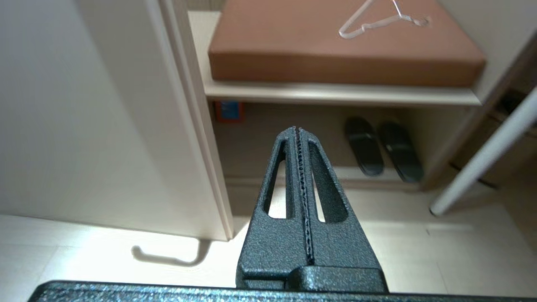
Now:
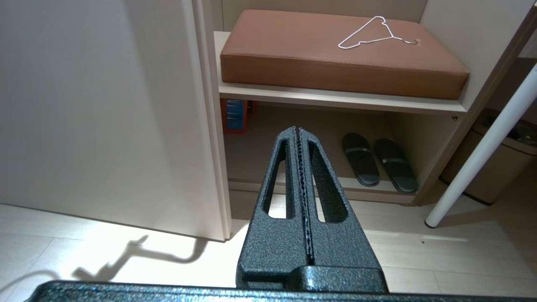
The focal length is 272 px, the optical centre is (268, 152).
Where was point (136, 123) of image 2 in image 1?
[121, 145]
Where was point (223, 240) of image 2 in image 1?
[226, 240]
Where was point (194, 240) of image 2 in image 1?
[197, 242]
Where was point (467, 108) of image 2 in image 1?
[481, 100]
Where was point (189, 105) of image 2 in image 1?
[175, 127]
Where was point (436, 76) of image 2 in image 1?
[448, 65]
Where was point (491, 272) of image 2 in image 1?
[495, 260]
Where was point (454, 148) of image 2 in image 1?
[463, 139]
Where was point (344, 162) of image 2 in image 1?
[347, 149]
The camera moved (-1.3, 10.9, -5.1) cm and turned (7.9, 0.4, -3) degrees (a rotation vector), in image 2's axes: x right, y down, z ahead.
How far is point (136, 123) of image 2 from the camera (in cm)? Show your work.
In image 1: (121, 145)
Lens distortion: small
With the camera's turn undone = (121, 145) rotated by (-7.9, -0.4, 3) degrees = (118, 175)
Disparity in y = 175 - 123 = 52 px
Pixels from centre = 175 - 152 = 23 px
Depth = (focal length * move down - pixels from centre * move ahead) / disparity = (272 * 10.9 - 23 * (-5.1)) / 52 = (2964.8 - (-117.3)) / 52 = 3082.1 / 52 = 59.3 cm
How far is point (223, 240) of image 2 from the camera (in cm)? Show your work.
In image 1: (226, 240)
Lens distortion: small
With the camera's turn undone = (226, 240) rotated by (-7.9, -0.4, 3) degrees = (216, 281)
Disparity in y = 281 - 240 = 41 px
Pixels from centre = 281 - 152 = 129 px
Depth = (focal length * move down - pixels from centre * move ahead) / disparity = (272 * 10.9 - 129 * (-5.1)) / 41 = (2964.8 - (-657.9)) / 41 = 3622.7 / 41 = 88.4 cm
